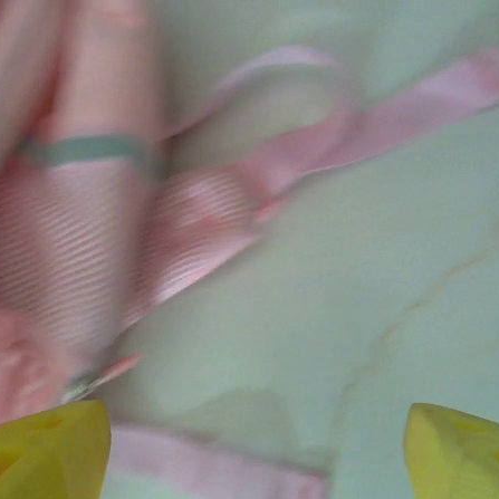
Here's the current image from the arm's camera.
Estimate the vertical offset, in the gripper frame, from the end-effector axis to the loose pink strap at pixel (231, 480). (Unit: inches) A rough figure will do.
=> down: 5 in
Is the loose pink strap at pixel (231, 480) further left than the gripper is? Answer yes or no.
=> yes
Is the loose pink strap at pixel (231, 480) beyond where the jaws end up after a 4.9 in advance along their pointing direction? Answer yes or no.
=> no
